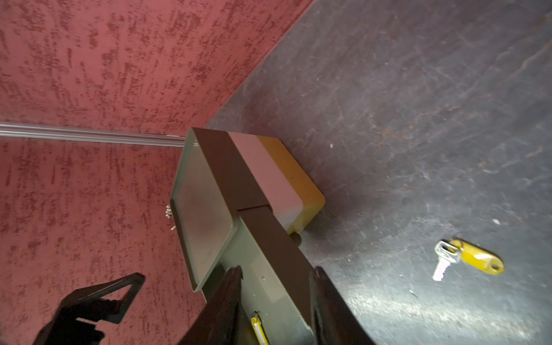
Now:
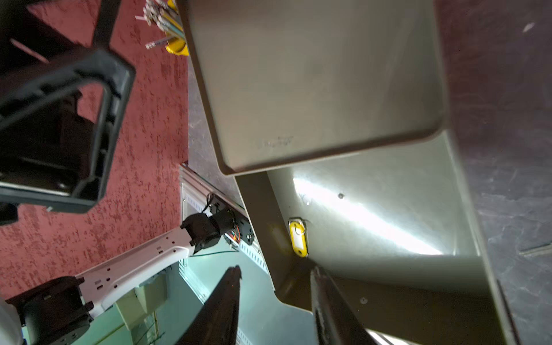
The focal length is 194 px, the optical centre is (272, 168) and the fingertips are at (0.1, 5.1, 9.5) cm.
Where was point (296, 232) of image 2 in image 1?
[256, 326]
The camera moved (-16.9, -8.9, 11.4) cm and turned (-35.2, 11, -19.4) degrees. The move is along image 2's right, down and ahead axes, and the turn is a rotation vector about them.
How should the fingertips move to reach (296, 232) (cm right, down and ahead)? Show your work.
Match in image 1: (256, 326)
Lens distortion: small
Without the rotation = (256, 326) rotated by (35.2, -11, 19.4) degrees = (200, 169)
Shift in x = 200 - 296 = -96 px
Pixels from centre = 200 - 272 = -72 px
Depth = (focal length * move right - pixels from centre * move ahead) / shift = (194 * (-16.9) - (-72) * 11.4) / (-96) = (-3278.6 - (-820.8)) / (-96) = -2457.8 / (-96) = 25.6 cm
Right of the camera ≈ 3.2 cm
Down from the camera ≈ 7.8 cm
Offset = (right, down, depth) - fingertips = (3.2, 7.8, 25.6) - (0.1, 5.1, 9.5) = (3.1, 2.7, 16.1) cm
Is that point where the fingertips would close? no
